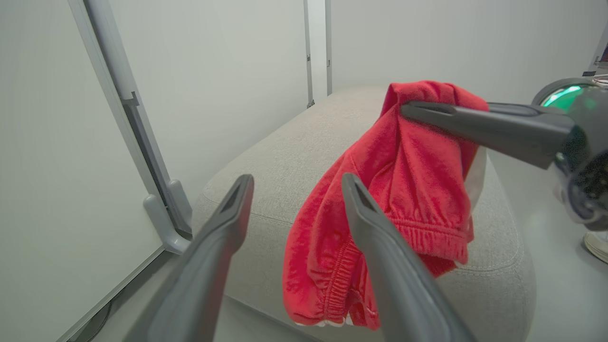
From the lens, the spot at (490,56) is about 36.5 inches away.
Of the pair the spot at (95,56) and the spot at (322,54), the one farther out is the spot at (322,54).
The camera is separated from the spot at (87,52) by 17.6 inches.
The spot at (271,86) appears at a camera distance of 42.0 inches.
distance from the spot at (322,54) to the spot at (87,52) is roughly 43.0 inches
